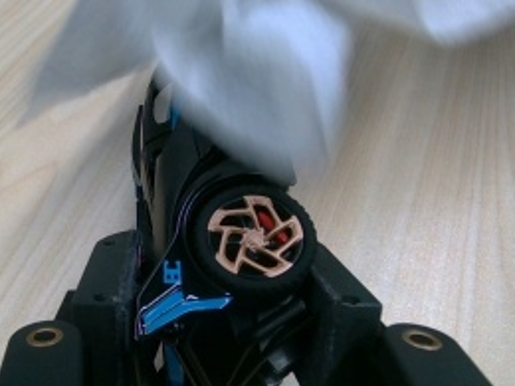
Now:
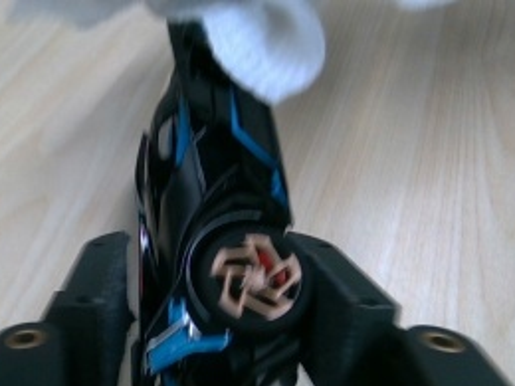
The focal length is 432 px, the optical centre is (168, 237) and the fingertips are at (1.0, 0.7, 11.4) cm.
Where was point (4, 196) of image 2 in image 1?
[15, 162]
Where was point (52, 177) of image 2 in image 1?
[63, 143]
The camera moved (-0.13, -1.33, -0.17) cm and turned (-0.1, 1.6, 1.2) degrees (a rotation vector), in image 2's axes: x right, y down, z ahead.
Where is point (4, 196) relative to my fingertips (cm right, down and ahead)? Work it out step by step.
In image 1: (15, 162)
Lens distortion: small
Without the rotation = (15, 162) rotated by (0.1, -1.6, -1.2) degrees = (0, 164)
Shift in y = 164 - 196 = -32 px
Pixels from centre = 164 - 237 = -73 px
Depth = (focal length × move down - pixels from centre × move ahead) / shift = (432 × (-1.33) - (-73) × (-0.17)) / (-32) = (-574.56 - 12.41) / (-32) = -586.97 / (-32) = 18.3 cm
Right of the camera = (x - centre x) × depth / focal length = (4 - 168) × 18.3 / 432 = -6.9 cm
Down from the camera = (y - centre y) × depth / focal length = (196 - 237) × 18.3 / 432 = -1.7 cm
From the fingertips = (right, down, depth) - fingertips = (-6.9, -1.7, 18.3) - (1.0, 0.7, 11.4) = (-7.9, -2.4, 6.9) cm
Between the fingers? no
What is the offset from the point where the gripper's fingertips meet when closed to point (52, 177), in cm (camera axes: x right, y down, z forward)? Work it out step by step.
In image 1: (63, 143)
Lens distortion: small
Without the rotation = (63, 143) rotated by (0.1, -1.6, -1.2) degrees = (48, 144)
Shift in y = 144 - 177 = -33 px
Pixels from centre = 144 - 237 = -93 px
Depth = (focal length × move down - pixels from centre × move ahead) / shift = (432 × (-1.33) - (-93) × (-0.17)) / (-33) = (-574.56 - 15.81) / (-33) = -590.37 / (-33) = 17.9 cm
Right of the camera = (x - centre x) × depth / focal length = (52 - 168) × 17.9 / 432 = -4.8 cm
Down from the camera = (y - centre y) × depth / focal length = (177 - 237) × 17.9 / 432 = -2.5 cm
From the fingertips = (right, down, depth) - fingertips = (-4.8, -2.5, 17.9) - (1.0, 0.7, 11.4) = (-5.8, -3.2, 6.5) cm
Between the fingers? no
